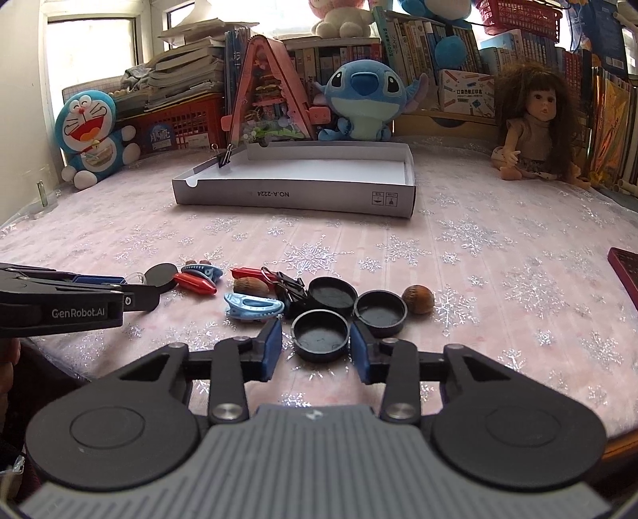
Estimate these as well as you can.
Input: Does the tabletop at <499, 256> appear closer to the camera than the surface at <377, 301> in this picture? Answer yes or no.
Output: No.
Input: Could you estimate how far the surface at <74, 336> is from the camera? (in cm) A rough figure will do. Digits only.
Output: 17
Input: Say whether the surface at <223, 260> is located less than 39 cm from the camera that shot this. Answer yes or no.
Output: Yes.
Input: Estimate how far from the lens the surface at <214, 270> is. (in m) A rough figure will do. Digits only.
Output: 0.22
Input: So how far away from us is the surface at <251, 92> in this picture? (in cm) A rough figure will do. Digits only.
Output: 50
